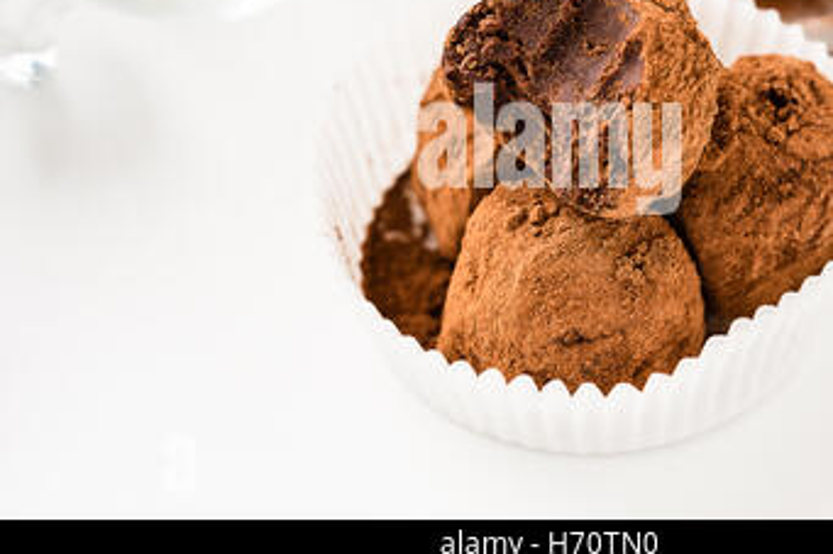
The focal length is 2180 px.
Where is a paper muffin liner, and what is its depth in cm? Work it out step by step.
Location: (553, 408)
Edge pixels: (333, 115), (802, 345)
Apparent span = sqrt((802 - 333)**2 + (345 - 115)**2) = 522 px
True span ~ 6.4 cm
Distance = focal length * true span / apparent span = 2180 * 6.4 / 522 = 26.7 cm
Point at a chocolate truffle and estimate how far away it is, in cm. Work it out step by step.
Location: (592, 69)
Edge pixels: (480, 3), (707, 137)
Apparent span = sqrt((707 - 480)**2 + (137 - 3)**2) = 264 px
True span ~ 2.9 cm
Distance = focal length * true span / apparent span = 2180 * 2.9 / 264 = 23.9 cm
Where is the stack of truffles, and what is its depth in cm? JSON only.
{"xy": [599, 225], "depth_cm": 25.0}
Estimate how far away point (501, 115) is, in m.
0.24
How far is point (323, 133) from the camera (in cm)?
27.8
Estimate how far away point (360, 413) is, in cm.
27.8
